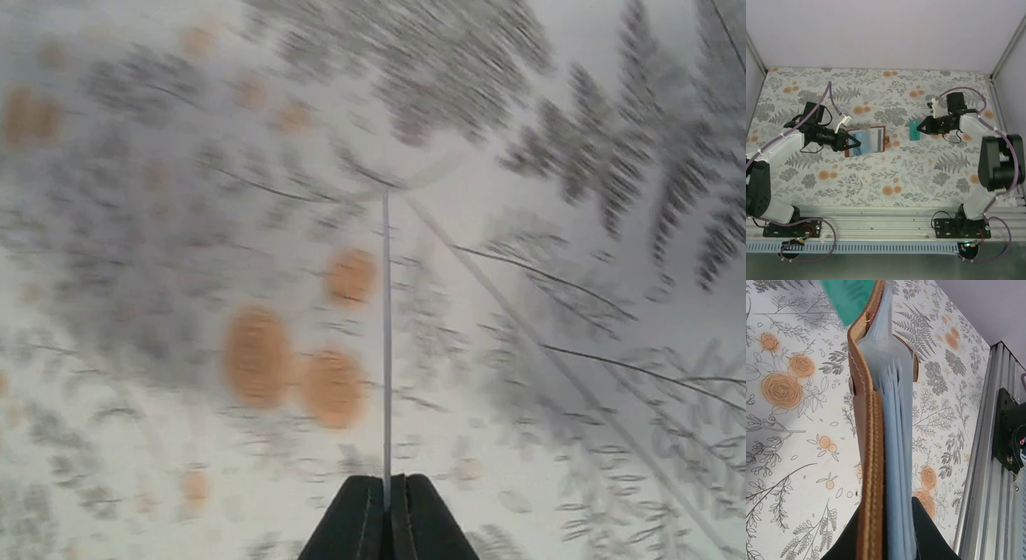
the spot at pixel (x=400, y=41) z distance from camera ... 0.199 metres
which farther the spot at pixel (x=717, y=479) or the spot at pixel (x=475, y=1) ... the spot at pixel (x=475, y=1)
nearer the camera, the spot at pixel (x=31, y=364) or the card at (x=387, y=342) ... the card at (x=387, y=342)
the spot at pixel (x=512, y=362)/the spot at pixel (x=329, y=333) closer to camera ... the spot at pixel (x=512, y=362)
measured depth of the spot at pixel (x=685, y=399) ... 0.142 metres
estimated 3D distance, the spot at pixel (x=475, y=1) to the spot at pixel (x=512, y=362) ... 0.108 metres
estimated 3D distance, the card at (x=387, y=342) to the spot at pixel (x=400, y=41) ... 0.099 metres
